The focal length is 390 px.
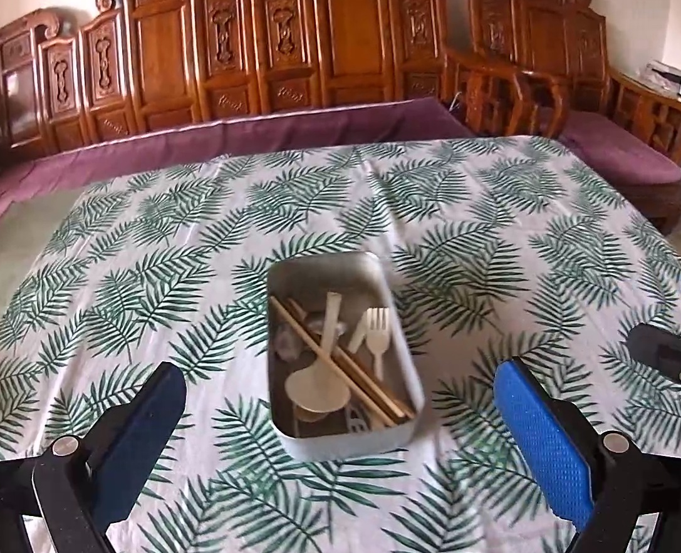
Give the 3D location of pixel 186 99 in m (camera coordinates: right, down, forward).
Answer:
(-0.568, -0.641, 1.225)

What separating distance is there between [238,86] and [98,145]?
0.59 metres

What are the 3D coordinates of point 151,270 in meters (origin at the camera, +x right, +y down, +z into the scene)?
(-0.266, -0.005, 0.497)

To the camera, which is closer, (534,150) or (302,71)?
(534,150)

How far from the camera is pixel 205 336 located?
1.354ft

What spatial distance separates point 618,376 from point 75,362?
0.63 m

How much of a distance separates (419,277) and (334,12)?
1.15 meters

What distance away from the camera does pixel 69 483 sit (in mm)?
58

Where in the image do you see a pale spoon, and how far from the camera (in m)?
(316, 384), 0.336 m

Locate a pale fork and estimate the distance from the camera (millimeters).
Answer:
[377, 340], 395 millimeters

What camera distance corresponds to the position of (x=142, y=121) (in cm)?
124.2

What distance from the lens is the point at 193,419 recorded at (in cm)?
33.7

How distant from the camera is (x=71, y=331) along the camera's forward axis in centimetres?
41.4

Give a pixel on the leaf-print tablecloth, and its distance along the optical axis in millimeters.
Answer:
[499, 230], 539 millimeters

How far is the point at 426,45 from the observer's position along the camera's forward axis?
47.76 inches

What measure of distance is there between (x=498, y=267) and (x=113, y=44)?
1497 mm

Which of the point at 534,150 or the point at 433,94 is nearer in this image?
the point at 534,150

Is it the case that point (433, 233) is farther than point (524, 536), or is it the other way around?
point (433, 233)

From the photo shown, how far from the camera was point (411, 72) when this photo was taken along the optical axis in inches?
49.52

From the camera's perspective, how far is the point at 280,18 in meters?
1.13

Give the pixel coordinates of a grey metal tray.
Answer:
(401, 368)
